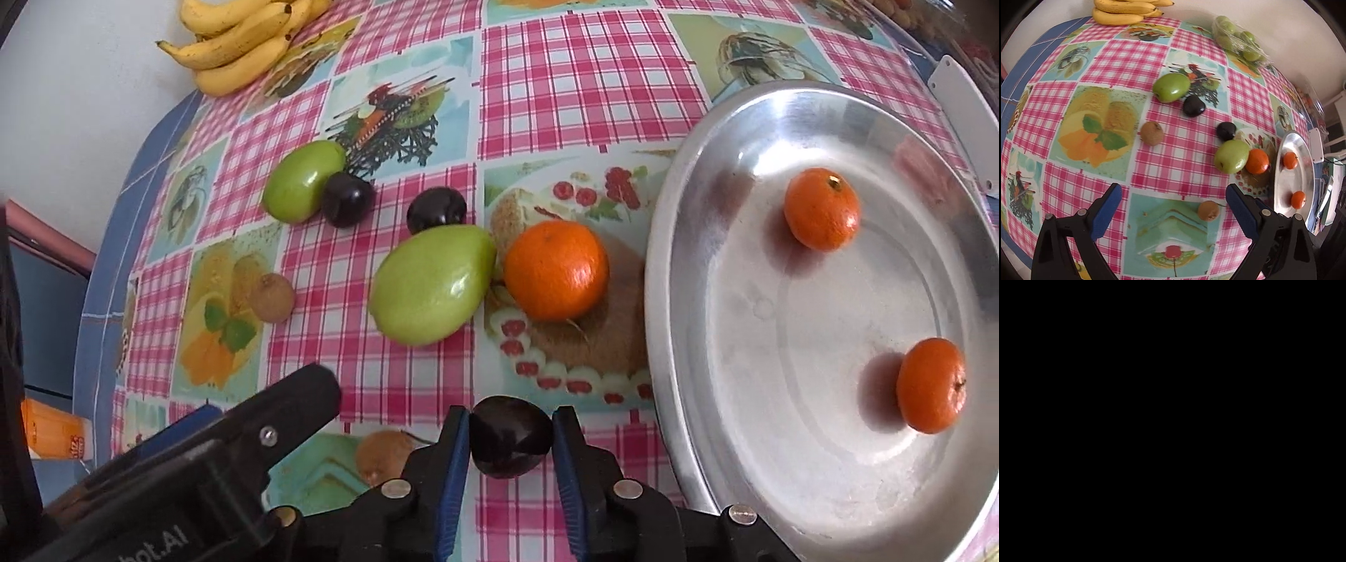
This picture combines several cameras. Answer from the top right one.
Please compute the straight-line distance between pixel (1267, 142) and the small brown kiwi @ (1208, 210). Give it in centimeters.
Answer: Around 17.1 centimeters, point to point.
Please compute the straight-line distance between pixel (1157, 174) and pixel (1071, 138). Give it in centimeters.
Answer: Around 12.0 centimeters, point to point.
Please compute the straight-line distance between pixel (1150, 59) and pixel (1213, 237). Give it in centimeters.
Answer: Around 28.5 centimeters, point to point.
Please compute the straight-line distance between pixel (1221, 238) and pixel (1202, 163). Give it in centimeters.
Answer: Around 11.1 centimeters, point to point.
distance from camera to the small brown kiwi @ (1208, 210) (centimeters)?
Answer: Looks like 12.9 centimeters.
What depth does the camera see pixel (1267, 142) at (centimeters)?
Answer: Roughly 19.9 centimeters.
